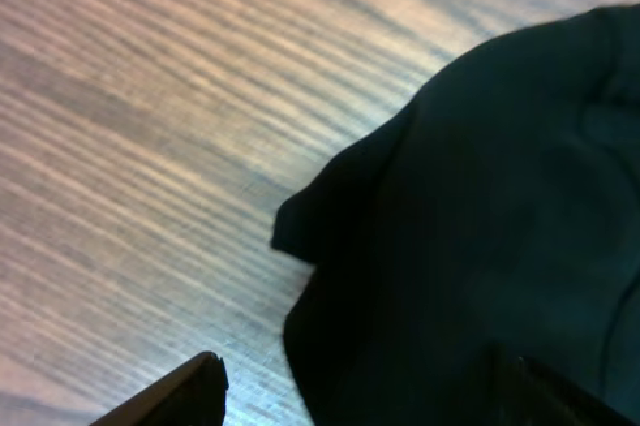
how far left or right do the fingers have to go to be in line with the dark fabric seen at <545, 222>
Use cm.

5.7 cm right, more or less.

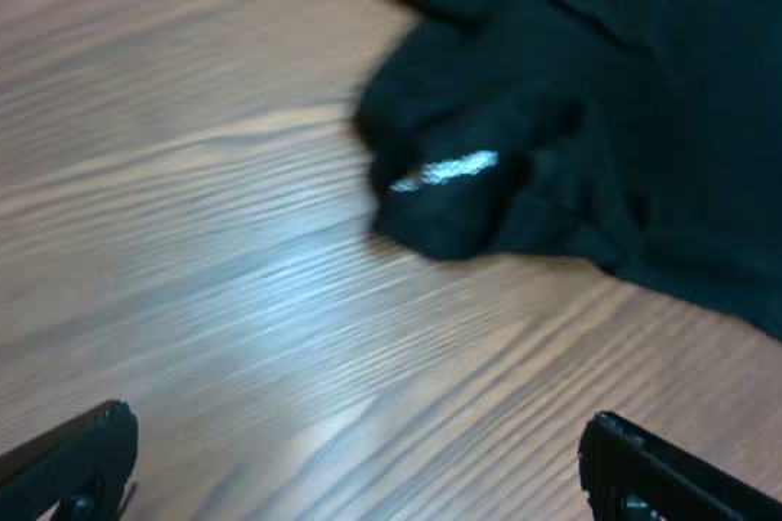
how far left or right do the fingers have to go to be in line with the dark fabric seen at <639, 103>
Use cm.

19.1 cm right, more or less.

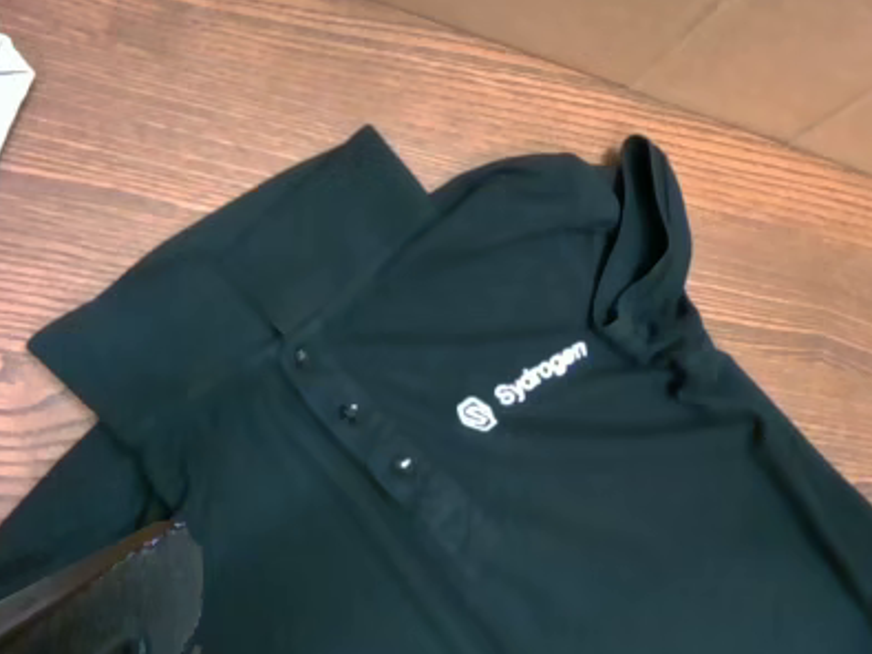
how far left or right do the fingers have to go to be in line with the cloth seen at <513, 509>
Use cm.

1.7 cm left, more or less.

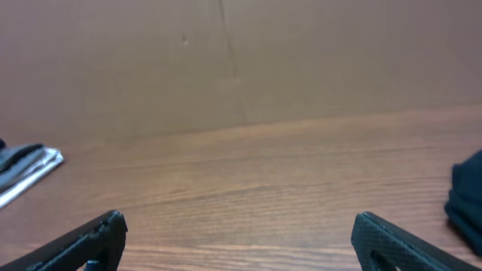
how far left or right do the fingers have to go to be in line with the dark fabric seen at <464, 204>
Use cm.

26.3 cm right, more or less.

